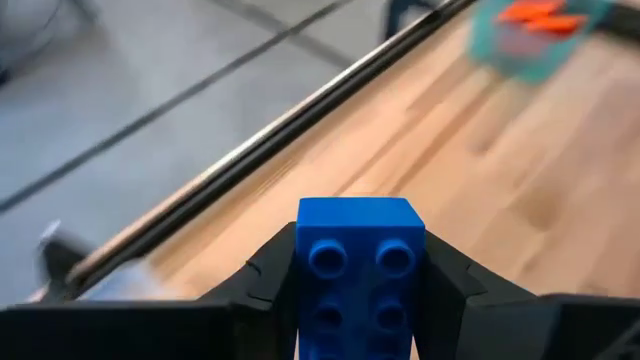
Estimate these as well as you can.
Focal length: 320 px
The z-distance from the camera to the surface at (350,271) is 8 cm.
Straight-line distance, the surface at (401,95) to the blue block at (361,266): 39 cm.
From the viewpoint of this photo, the blue block at (361,266) is 8 cm away.
